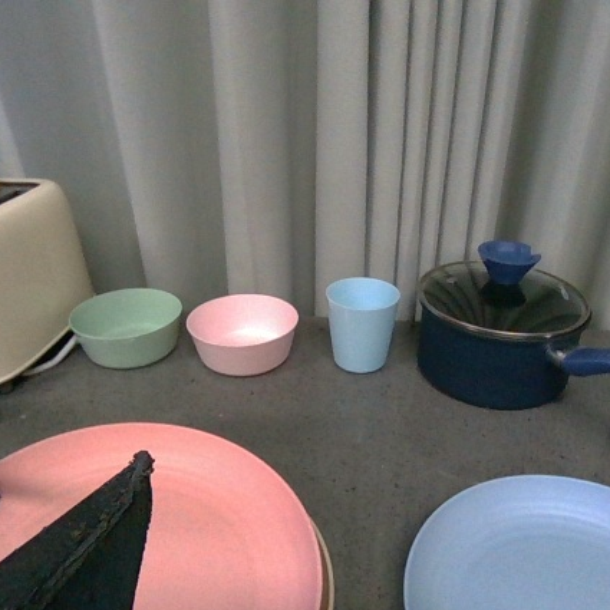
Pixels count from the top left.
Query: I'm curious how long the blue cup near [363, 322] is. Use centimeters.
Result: In real life, the blue cup near [363, 322] is about 10.5 centimeters long.
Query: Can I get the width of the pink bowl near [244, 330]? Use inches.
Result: The span of the pink bowl near [244, 330] from edge to edge is 4.3 inches.
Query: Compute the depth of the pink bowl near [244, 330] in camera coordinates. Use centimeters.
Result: From the viewpoint of this photo, the pink bowl near [244, 330] is 64.6 centimeters away.
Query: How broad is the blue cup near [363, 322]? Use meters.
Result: The blue cup near [363, 322] is roughly 0.065 meters across.
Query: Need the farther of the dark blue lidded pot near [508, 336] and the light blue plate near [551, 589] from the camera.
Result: For the dark blue lidded pot near [508, 336] versus the light blue plate near [551, 589], the deeper object is the dark blue lidded pot.
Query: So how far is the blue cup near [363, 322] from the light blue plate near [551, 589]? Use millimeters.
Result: In the real scene, the blue cup near [363, 322] and the light blue plate near [551, 589] are separated by 286 millimeters, point to point.
